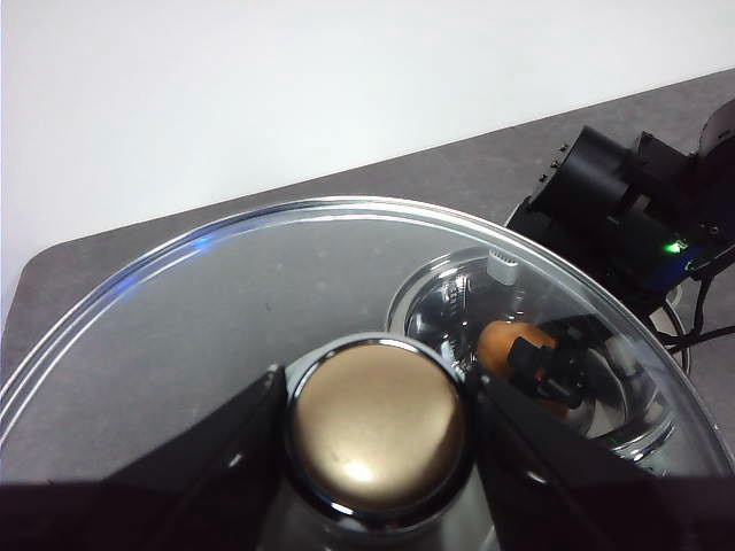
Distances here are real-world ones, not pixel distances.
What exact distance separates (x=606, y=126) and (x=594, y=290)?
2.658ft

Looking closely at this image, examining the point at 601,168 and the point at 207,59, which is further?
the point at 207,59

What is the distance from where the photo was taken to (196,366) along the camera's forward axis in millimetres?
202

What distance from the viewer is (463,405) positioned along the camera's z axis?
11.7 centimetres

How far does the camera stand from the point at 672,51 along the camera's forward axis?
94.1 cm

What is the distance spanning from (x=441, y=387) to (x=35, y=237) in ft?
2.909

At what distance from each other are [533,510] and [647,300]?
275mm

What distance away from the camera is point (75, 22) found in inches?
25.88

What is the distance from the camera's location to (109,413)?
0.190 m

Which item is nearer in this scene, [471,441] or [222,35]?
[471,441]

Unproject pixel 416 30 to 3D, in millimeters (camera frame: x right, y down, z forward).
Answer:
(60, -367, 781)

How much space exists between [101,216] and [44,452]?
0.736 meters

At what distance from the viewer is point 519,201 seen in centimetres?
78.2

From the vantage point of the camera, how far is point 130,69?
708mm

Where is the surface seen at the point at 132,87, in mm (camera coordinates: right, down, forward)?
(-336, -260, 723)

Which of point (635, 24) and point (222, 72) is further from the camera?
point (635, 24)

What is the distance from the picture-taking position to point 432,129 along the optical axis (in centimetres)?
90.3

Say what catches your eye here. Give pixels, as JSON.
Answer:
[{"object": "glass lid", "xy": [218, 299]}, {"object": "potato", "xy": [508, 341]}]
